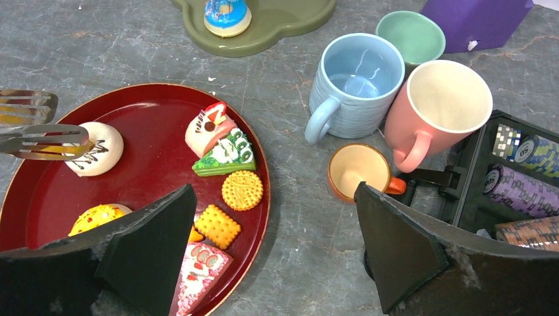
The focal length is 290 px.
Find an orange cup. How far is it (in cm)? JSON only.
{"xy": [358, 164], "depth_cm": 31.2}
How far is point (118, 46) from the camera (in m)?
0.429
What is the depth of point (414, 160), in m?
0.270
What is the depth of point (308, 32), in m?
0.434
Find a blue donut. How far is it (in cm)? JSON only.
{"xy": [222, 20], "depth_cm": 40.2}
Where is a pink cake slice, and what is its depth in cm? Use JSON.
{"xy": [204, 133], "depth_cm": 31.6}
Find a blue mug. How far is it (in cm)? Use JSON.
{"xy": [362, 68], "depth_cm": 35.2}
